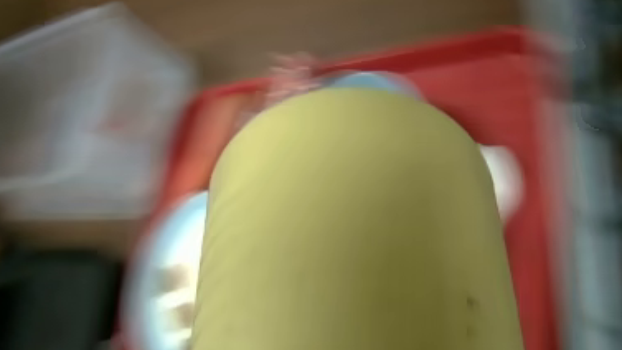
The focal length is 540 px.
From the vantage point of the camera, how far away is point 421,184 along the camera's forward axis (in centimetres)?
9.7

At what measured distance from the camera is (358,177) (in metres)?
0.097

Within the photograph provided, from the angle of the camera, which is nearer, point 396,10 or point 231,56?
point 396,10

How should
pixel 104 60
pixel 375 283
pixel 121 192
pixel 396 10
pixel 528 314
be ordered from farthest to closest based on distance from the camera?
pixel 121 192
pixel 104 60
pixel 396 10
pixel 528 314
pixel 375 283

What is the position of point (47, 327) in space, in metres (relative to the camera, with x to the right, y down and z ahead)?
(-0.306, 0.179, 0.637)

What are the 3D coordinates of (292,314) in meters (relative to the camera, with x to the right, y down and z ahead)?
(-0.003, 0.022, 0.084)

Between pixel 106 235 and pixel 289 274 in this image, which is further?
pixel 106 235

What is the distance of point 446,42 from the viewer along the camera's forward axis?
1.346 ft

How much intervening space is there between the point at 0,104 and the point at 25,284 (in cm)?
25.2

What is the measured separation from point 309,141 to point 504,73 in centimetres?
32.3

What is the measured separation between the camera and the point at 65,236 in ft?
2.244

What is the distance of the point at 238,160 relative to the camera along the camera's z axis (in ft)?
0.362

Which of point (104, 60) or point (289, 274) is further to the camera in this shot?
point (104, 60)

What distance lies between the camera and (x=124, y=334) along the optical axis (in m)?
0.542

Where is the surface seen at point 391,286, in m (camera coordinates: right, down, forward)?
(0.013, 0.018, 0.085)

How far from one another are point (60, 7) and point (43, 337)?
53.3cm

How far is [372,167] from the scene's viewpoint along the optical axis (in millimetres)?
98

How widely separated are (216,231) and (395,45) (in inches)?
15.20

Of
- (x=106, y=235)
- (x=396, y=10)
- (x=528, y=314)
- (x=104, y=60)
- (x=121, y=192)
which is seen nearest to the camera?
(x=528, y=314)

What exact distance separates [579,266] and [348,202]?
177 millimetres

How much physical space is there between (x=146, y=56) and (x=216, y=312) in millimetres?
525

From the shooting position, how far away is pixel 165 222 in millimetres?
550

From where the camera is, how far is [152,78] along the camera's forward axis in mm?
581
